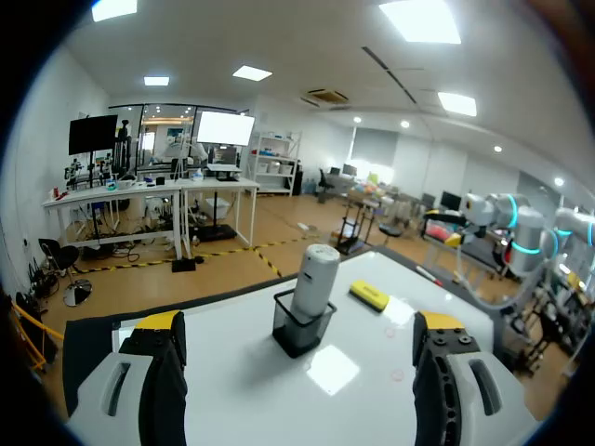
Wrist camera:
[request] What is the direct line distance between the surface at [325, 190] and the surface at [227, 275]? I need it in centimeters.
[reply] The distance is about 452.9 cm.
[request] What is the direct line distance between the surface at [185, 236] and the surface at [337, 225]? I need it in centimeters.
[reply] The distance is about 259.9 cm.
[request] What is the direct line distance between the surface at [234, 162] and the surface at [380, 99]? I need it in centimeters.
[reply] The distance is about 305.4 cm.
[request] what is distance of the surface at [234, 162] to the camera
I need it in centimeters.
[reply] Estimated at 212.5 cm.
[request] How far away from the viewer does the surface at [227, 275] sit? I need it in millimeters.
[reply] Around 1662 mm.
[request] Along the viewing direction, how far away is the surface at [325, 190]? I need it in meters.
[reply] The camera is 5.678 m from the surface at [325, 190].
